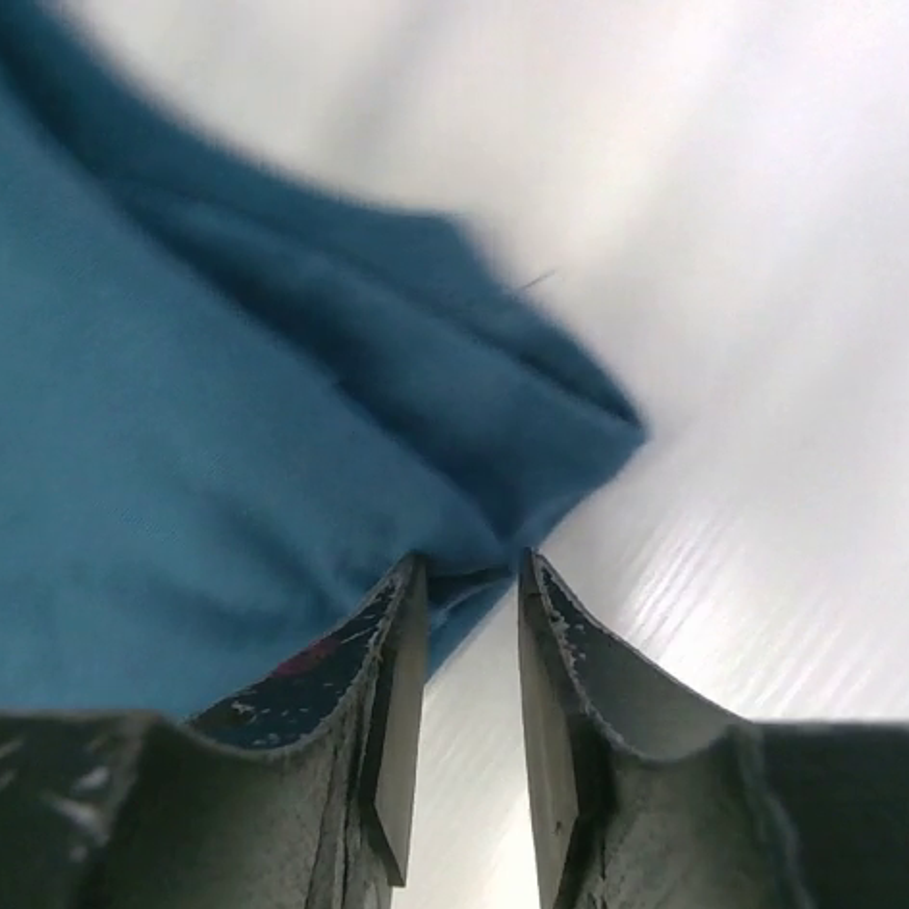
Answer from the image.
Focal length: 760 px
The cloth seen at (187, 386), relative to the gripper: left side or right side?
left
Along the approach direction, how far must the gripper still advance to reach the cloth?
0.032 m
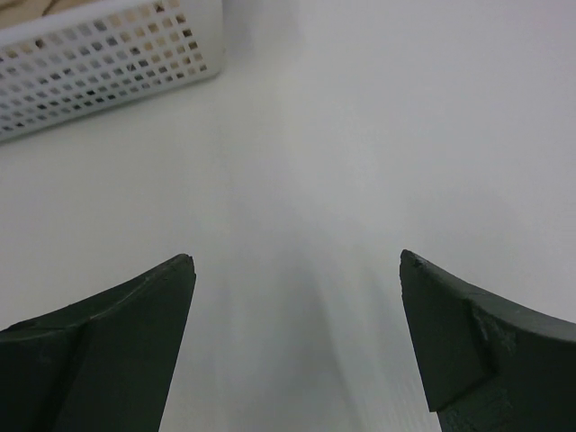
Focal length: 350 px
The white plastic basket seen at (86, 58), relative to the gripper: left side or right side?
left
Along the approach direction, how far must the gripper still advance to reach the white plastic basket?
0.174 m
